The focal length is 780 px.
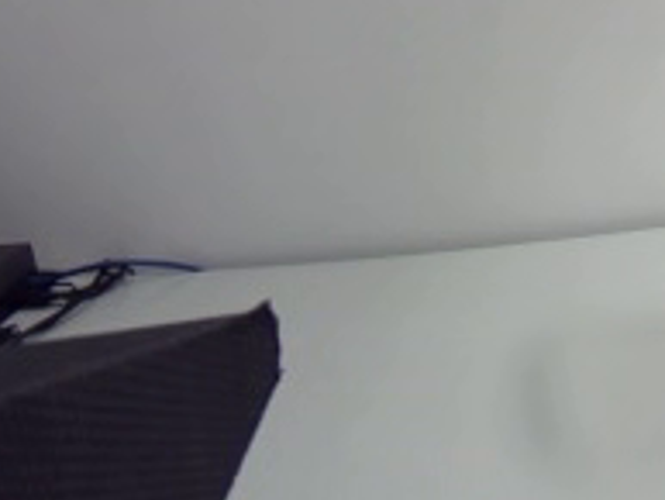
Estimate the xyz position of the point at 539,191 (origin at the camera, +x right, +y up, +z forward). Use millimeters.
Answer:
(210, 59, 775)

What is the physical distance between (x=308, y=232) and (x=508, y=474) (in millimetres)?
448

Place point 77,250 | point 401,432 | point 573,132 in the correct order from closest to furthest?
point 401,432 < point 573,132 < point 77,250

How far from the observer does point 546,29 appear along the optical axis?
28.20 inches

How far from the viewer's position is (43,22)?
80.8 centimetres

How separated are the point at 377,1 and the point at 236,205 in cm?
26.4

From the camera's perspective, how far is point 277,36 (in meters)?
0.768

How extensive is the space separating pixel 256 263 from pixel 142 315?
0.151m

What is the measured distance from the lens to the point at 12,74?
836 millimetres

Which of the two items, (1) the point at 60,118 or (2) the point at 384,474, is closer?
(2) the point at 384,474

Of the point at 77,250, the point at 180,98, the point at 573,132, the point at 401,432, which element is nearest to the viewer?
the point at 401,432

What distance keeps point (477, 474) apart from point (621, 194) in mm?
429

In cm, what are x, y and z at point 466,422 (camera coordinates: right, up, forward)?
(8.3, -11.2, 49.1)

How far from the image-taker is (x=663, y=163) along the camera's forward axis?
2.427ft

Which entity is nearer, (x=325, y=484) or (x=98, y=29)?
(x=325, y=484)

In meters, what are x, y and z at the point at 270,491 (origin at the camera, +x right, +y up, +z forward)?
(-0.042, -0.146, 0.460)

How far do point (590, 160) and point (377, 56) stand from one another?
0.788 feet

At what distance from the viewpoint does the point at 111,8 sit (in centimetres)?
78.9

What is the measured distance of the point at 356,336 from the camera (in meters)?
0.644

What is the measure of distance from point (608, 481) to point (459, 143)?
44.1cm

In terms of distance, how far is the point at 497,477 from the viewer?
43.1cm

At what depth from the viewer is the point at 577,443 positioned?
44.4 cm

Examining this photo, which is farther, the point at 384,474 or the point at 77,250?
the point at 77,250
